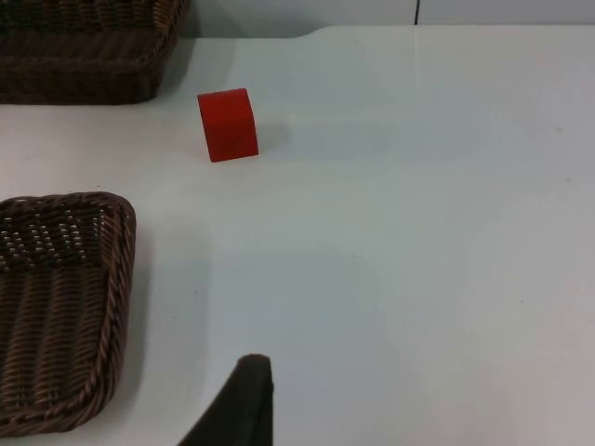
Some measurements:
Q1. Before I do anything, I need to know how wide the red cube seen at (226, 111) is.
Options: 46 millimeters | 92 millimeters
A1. 46 millimeters

